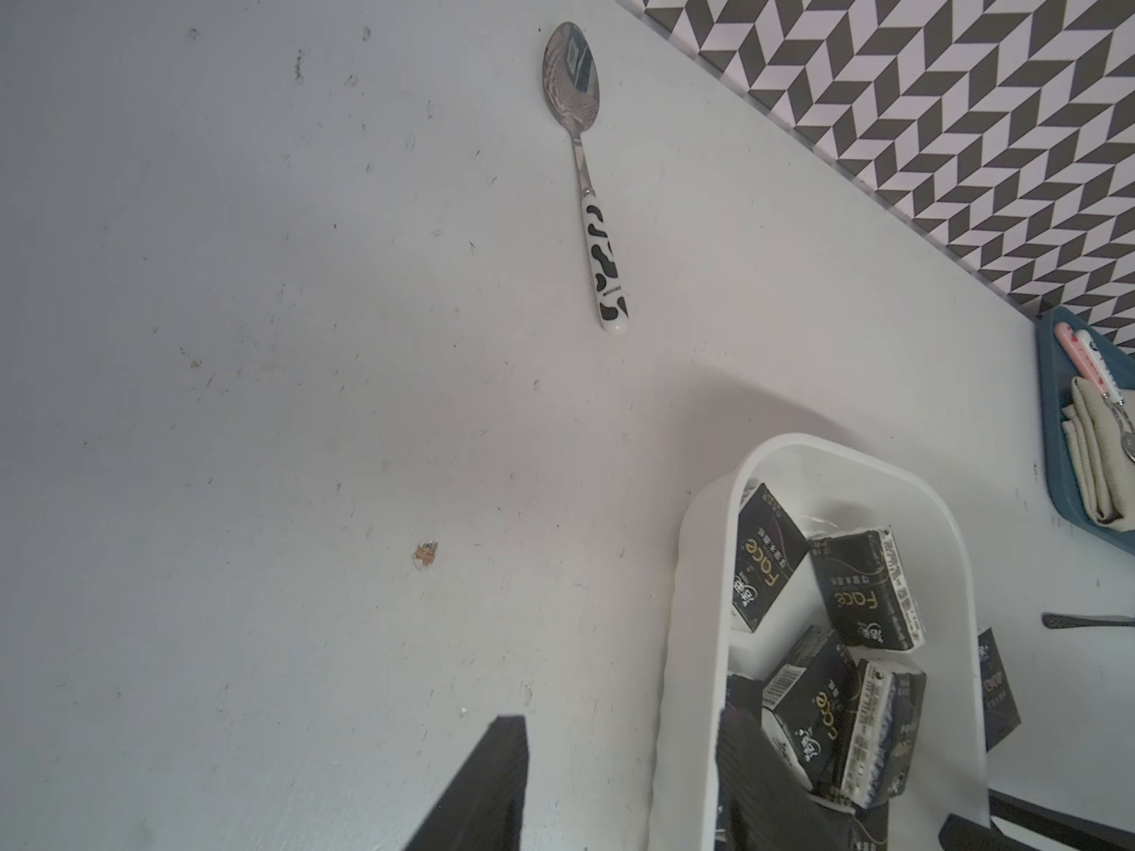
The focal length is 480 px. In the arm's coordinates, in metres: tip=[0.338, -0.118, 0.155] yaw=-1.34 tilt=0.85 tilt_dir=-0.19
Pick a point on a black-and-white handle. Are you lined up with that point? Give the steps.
Black-and-white handle: pixel (609, 291)
Going straight down, the gripper lands at: (454, 643)
Gap right in the image ≈ 0.076 m
Gap up in the image ≈ 0.182 m
Image right, in the arm's axes = (cos(yaw), sin(yaw)) = (cos(-1.34), sin(-1.34)) = (0.229, -0.973)
Image up, in the arm's axes = (-sin(yaw), cos(yaw)) = (0.973, 0.229)
Move = gap right × image right + gap up × image up = 0.076 × (0.229, -0.973) + 0.182 × (0.973, 0.229) = (0.194, -0.032) m
Goal = tip + move = (0.338, -0.118) + (0.194, -0.032) = (0.532, -0.150) m
Length of the move = √(0.194² + (-0.032)²) = 0.197 m
Lined up (within 0.02 m)? 0.197 ≥ 0.02, so no
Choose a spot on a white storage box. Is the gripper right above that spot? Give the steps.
White storage box: pixel (836, 488)
Going straight down, the gripper lands at: (454, 643)
Gap right in the image ≈ 0.211 m
Gap up in the image ≈ 0.076 m
Image right, in the arm's axes = (cos(yaw), sin(yaw)) = (cos(-1.34), sin(-1.34)) = (0.229, -0.973)
Image up, in the arm's axes = (-sin(yaw), cos(yaw)) = (0.973, 0.229)
Move = gap right × image right + gap up × image up = 0.211 × (0.229, -0.973) + 0.076 × (0.973, 0.229) = (0.122, -0.188) m
Goal = tip + move = (0.338, -0.118) + (0.122, -0.188) = (0.460, -0.306) m
Length of the move = √(0.122² + (-0.188)²) = 0.224 m
Lined up (within 0.02 m)? 0.224 ≥ 0.02, so no
